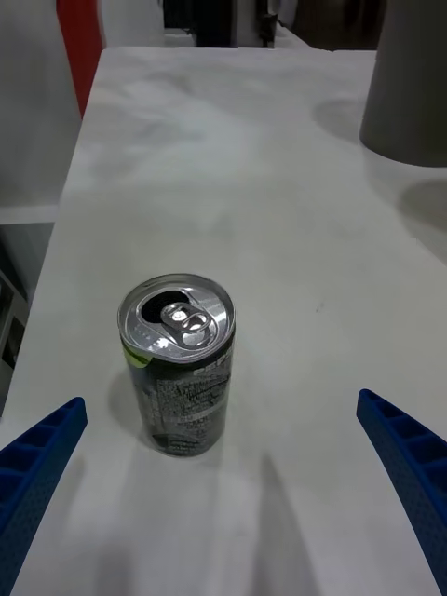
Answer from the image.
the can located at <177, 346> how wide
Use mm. 47
